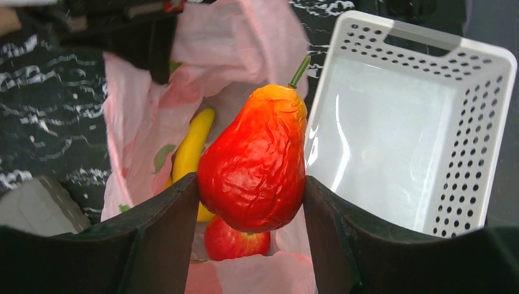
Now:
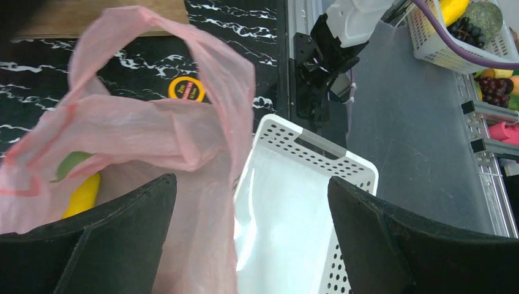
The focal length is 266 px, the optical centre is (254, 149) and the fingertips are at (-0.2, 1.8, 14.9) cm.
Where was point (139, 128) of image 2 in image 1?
[202, 32]
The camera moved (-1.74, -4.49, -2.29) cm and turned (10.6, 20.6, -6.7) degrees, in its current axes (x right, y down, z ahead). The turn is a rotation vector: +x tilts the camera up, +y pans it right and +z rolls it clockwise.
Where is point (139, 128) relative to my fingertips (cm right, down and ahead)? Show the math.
Match in image 1: (202, 32)
Lens distortion: small
Without the rotation = (202, 32) rotated by (-10.6, -20.6, 6.7) degrees = (111, 64)
Shift in y = 64 - 128 = -64 px
Pixels from centre = 64 - 149 = -85 px
Depth = (focal length × move down - pixels from centre × move ahead) / shift = (266 × (-4.49) - (-85) × (-2.29)) / (-64) = (-1194.34 - 194.65) / (-64) = -1388.99 / (-64) = 21.7 cm
Right of the camera = (x - centre x) × depth / focal length = (139 - 254) × 21.7 / 266 = -9.4 cm
Down from the camera = (y - centre y) × depth / focal length = (128 - 149) × 21.7 / 266 = -1.7 cm
Offset = (right, down, depth) - fingertips = (-9.4, -1.7, 21.7) - (-0.2, 1.8, 14.9) = (-9.2, -3.5, 6.8) cm
Between the fingers? no
